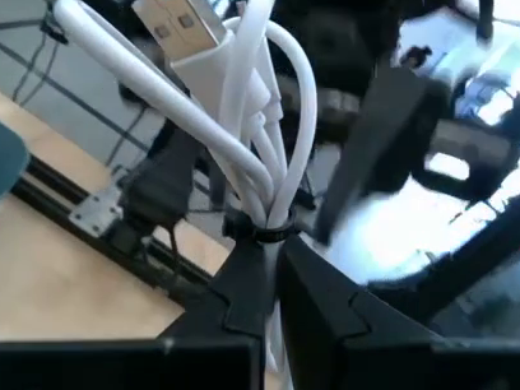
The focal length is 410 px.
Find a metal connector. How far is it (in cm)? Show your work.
Location: (179, 17)
Endpoints: (154, 36), (207, 3)
Size in pixels = √((207 - 154)² + (36 - 3)²) = 62 px
True size ≈ 1.4 cm
Depth = focal length · true size / size in pixels = 410 · 1.4 / 62 = 9.3 cm
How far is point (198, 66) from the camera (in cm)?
9.0
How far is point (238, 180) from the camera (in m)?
0.095
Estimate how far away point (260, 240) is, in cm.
10.0
